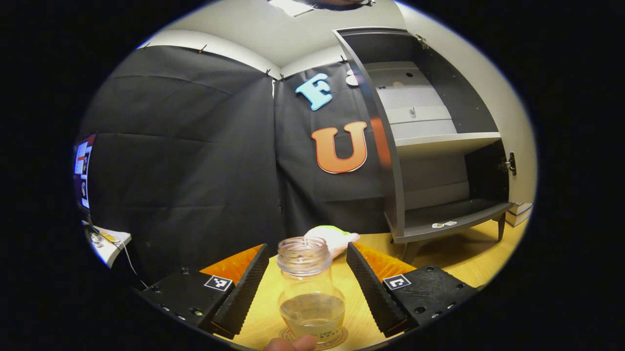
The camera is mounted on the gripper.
From the lens, the surface at (417, 226) is about 26.7 cm away.
From the lens, the surface at (393, 157) is about 24.5 cm away.
From the lens, the surface at (252, 222) is about 77.3 cm away.
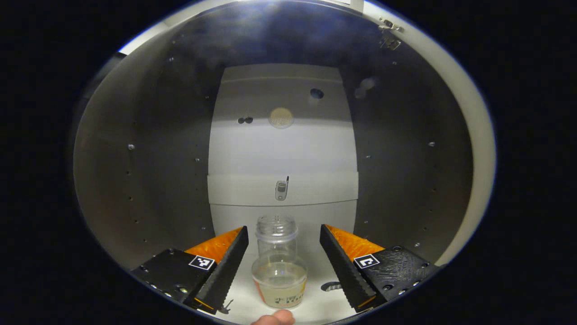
From the lens, the surface at (242, 200) is about 27.6 cm away.
From the lens, the surface at (195, 185) is about 22.1 cm away.
From the lens, the surface at (195, 200) is about 21.5 cm away.
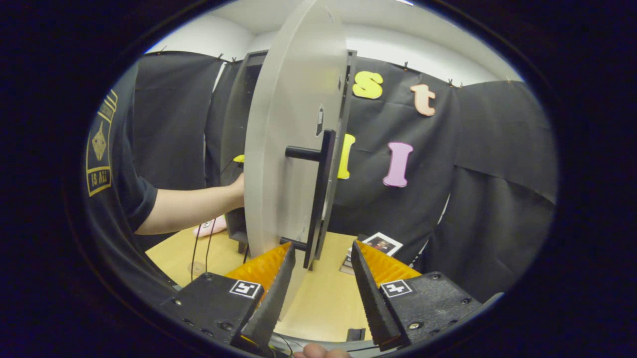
From the lens, the surface at (385, 133) is about 86.7 cm away.
From the lens, the surface at (200, 185) is about 86.9 cm away.
From the lens, the surface at (359, 140) is about 89.4 cm away.
